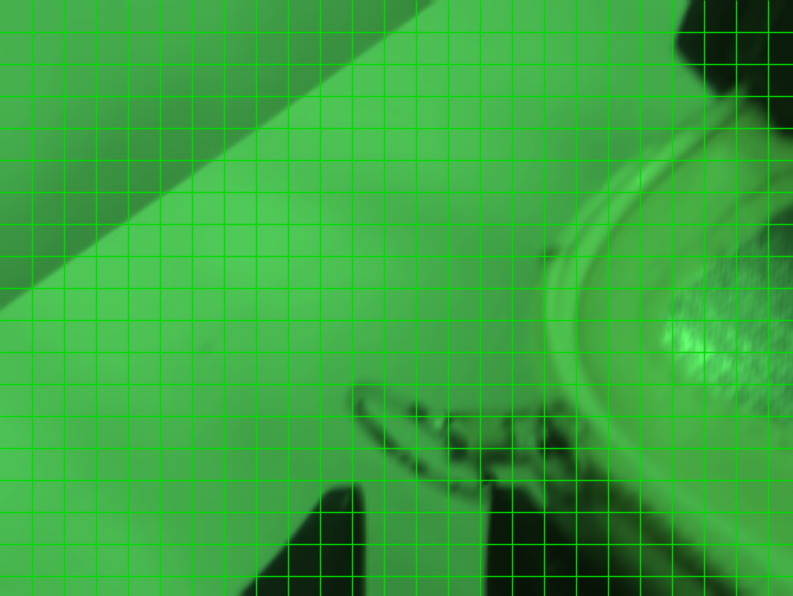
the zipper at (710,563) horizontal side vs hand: Right.
